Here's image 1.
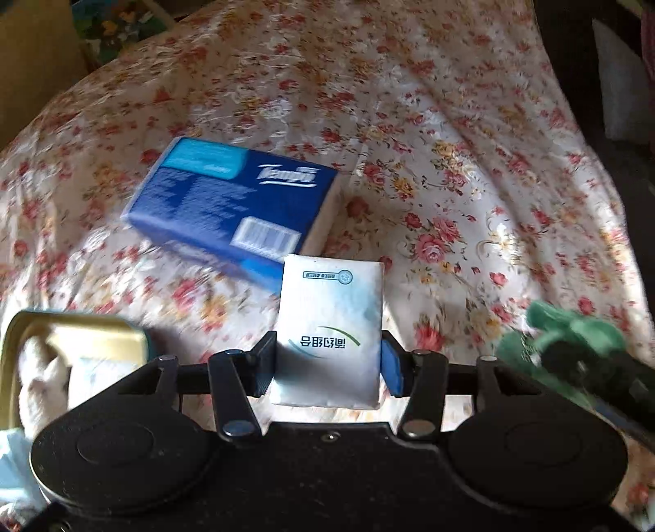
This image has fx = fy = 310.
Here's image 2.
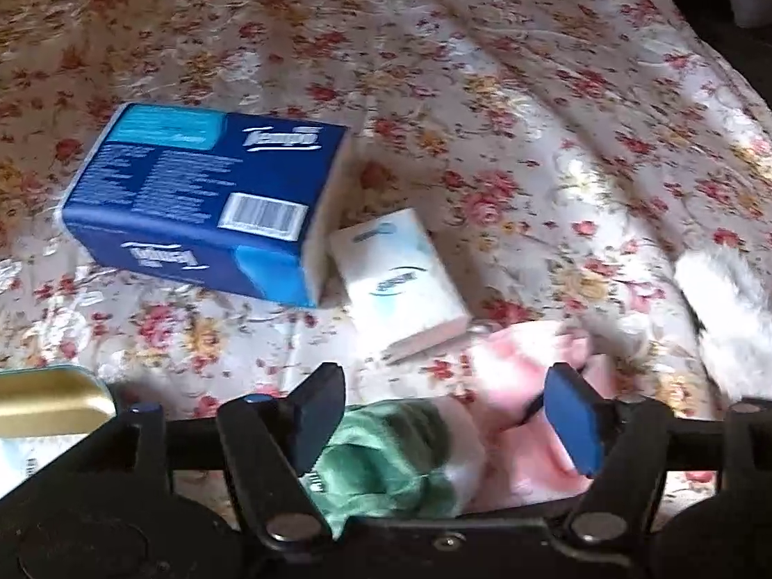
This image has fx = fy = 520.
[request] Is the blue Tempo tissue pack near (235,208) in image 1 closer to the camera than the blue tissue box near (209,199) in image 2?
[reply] yep
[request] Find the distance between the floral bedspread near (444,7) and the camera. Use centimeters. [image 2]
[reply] 48.5
